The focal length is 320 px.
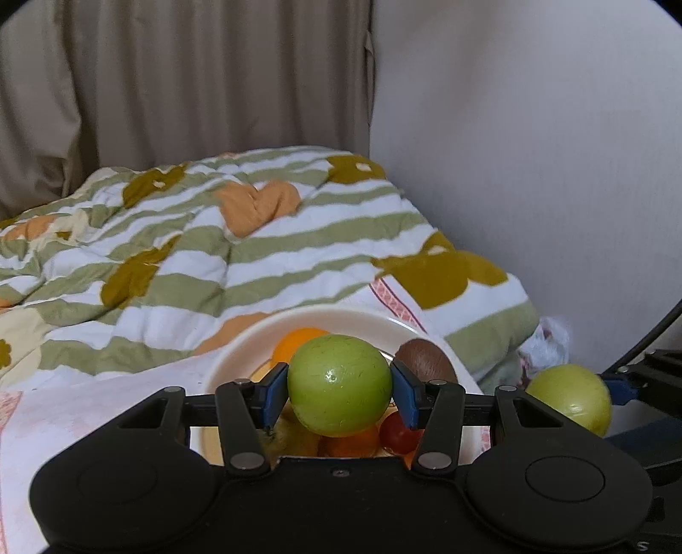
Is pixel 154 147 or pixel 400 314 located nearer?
pixel 400 314

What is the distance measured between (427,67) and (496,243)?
565 millimetres

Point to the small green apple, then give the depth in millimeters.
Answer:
[339,385], 126 millimeters

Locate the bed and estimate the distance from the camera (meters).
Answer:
(213, 264), 0.588 meters

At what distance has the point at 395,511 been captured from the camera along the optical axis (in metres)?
0.05

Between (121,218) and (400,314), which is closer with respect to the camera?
(400,314)

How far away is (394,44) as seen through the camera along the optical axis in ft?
2.68

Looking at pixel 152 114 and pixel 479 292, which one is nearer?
pixel 479 292

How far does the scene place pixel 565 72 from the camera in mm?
395

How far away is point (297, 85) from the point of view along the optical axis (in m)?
1.06

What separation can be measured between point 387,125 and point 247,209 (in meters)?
0.66

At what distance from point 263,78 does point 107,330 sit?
102.6cm

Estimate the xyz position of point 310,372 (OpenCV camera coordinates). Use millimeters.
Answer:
(-13, 31, 130)

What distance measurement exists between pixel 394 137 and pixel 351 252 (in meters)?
0.63

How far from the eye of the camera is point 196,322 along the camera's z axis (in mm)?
497

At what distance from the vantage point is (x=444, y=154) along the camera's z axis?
84.0 cm

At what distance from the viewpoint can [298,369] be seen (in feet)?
0.44

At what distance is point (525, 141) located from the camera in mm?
572

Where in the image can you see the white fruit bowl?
(238,349)

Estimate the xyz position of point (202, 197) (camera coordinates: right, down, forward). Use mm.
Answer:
(-375, -268, 771)
